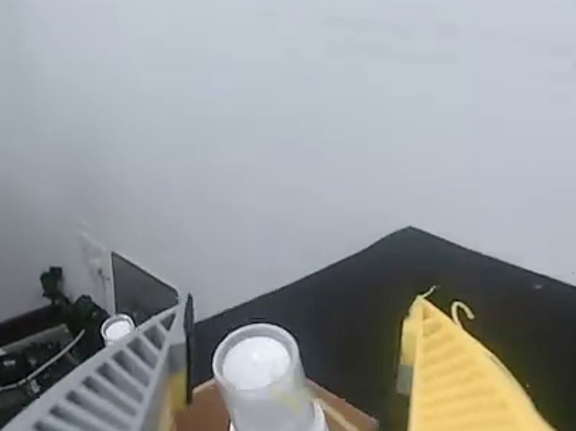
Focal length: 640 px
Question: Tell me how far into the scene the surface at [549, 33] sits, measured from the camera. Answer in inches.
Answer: roughly 24.8 inches

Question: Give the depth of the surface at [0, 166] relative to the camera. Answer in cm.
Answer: roughly 160.3 centimeters

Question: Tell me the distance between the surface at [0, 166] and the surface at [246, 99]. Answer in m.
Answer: roughly 0.922 meters

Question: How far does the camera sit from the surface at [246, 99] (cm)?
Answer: roughly 96.7 centimeters

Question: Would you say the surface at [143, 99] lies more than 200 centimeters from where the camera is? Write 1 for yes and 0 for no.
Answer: 0

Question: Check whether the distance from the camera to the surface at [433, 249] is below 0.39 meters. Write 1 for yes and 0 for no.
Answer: 0

